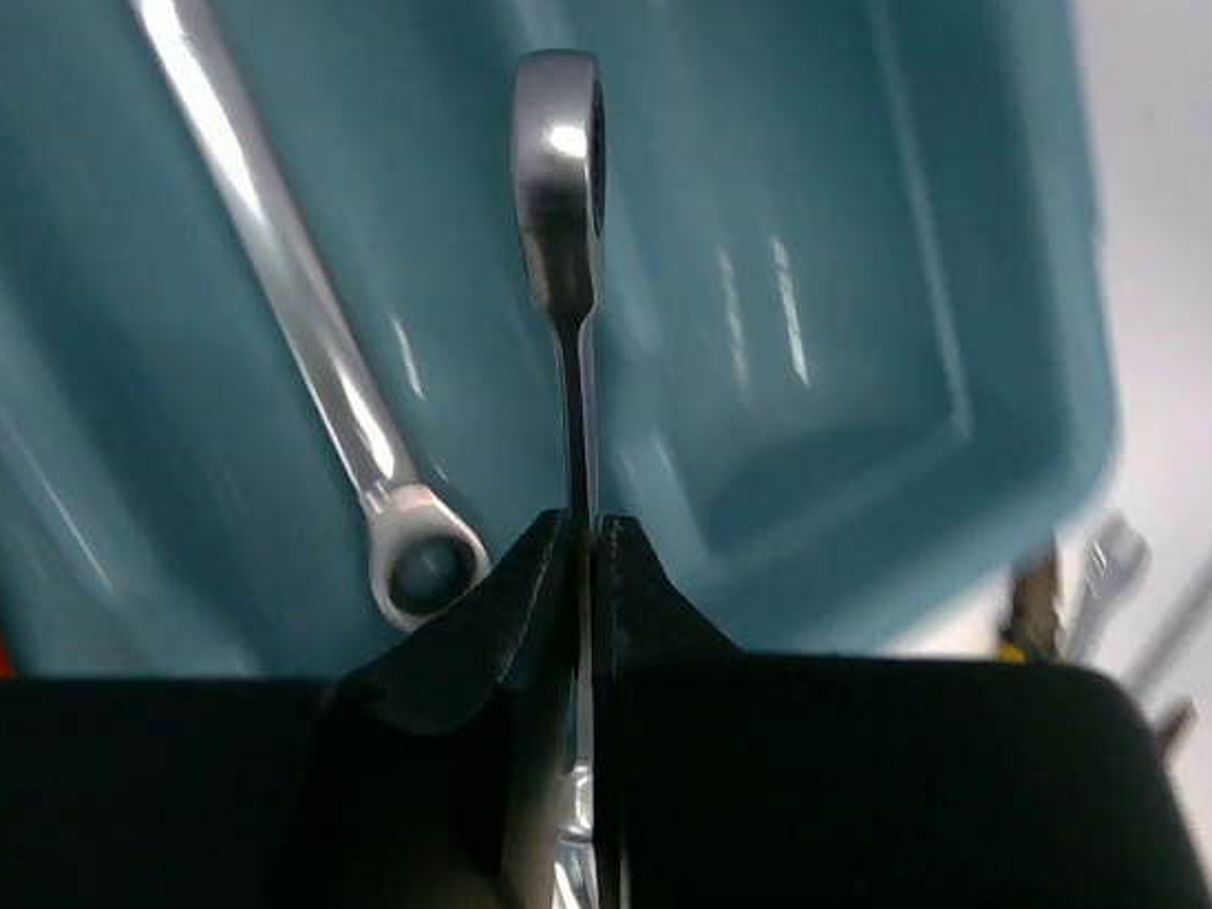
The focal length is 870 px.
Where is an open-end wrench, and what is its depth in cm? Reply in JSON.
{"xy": [559, 109], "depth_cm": 8.6}
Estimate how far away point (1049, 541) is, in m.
0.26
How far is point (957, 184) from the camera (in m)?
0.25
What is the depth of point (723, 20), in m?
0.26
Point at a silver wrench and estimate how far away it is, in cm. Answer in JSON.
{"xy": [1118, 552], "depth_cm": 41.8}
